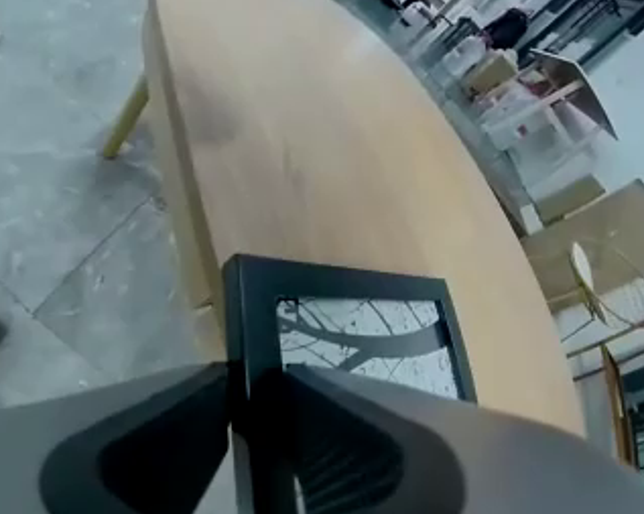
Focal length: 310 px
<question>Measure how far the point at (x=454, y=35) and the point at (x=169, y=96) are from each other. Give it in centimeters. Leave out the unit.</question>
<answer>745.2</answer>
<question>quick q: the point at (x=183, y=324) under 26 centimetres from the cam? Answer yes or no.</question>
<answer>no</answer>
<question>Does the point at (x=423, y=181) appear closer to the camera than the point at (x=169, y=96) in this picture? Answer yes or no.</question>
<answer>no</answer>
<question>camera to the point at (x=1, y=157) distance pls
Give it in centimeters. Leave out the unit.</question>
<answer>38.2</answer>
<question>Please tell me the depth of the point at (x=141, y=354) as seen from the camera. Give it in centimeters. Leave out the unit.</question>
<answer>48.7</answer>
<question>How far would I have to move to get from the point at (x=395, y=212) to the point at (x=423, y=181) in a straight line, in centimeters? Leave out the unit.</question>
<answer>9.4</answer>
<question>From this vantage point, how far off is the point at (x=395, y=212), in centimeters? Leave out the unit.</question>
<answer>24.3</answer>
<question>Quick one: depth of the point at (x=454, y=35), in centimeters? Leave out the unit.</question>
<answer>536.8</answer>
